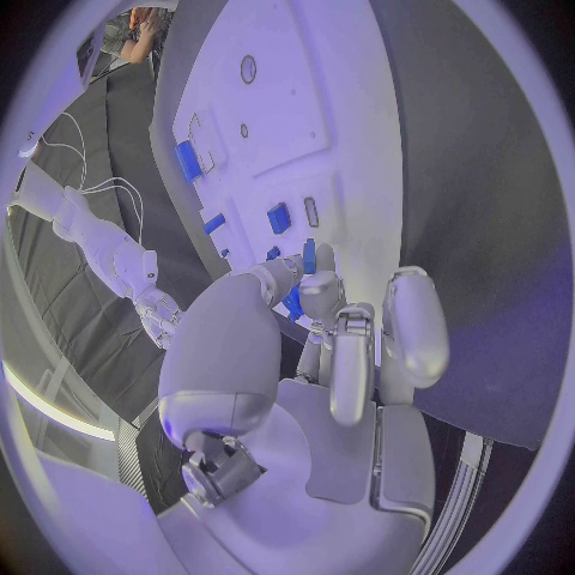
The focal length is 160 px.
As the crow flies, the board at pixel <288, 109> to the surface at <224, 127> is 111 mm.
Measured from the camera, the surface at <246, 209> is 227 mm away.
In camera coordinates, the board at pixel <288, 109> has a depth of 98 mm.
